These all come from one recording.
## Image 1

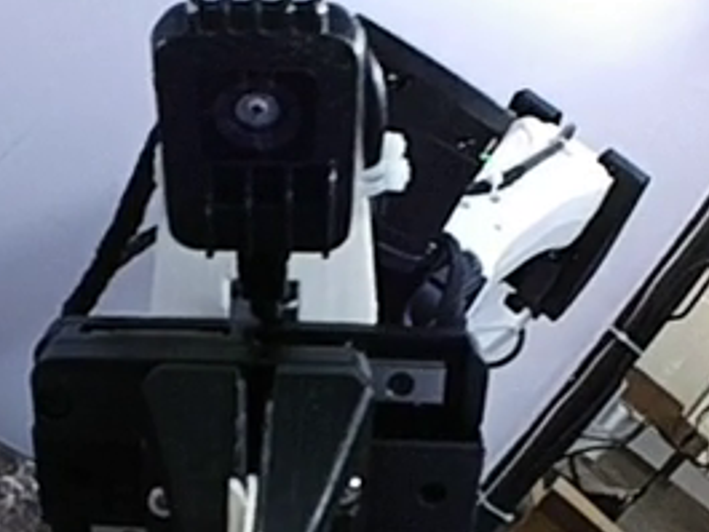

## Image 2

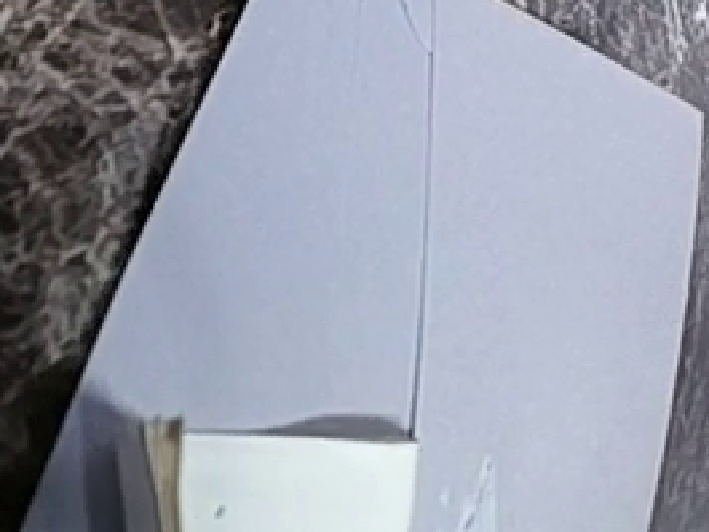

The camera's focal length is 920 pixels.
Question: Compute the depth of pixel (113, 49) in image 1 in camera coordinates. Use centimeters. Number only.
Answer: 69.3

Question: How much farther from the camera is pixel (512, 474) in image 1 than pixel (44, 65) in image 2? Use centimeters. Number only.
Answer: 76.6

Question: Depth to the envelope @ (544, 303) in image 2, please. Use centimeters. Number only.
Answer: 18.4

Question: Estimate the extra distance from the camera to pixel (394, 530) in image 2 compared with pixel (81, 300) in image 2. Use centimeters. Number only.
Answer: 4.4

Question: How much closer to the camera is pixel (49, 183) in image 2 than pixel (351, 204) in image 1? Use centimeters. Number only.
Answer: 8.1

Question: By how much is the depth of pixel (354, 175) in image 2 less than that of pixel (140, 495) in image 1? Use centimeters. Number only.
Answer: 6.6

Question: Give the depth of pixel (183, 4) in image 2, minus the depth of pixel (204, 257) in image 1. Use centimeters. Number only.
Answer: -10.3

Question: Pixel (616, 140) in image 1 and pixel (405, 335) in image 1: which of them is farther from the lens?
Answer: pixel (616, 140) in image 1

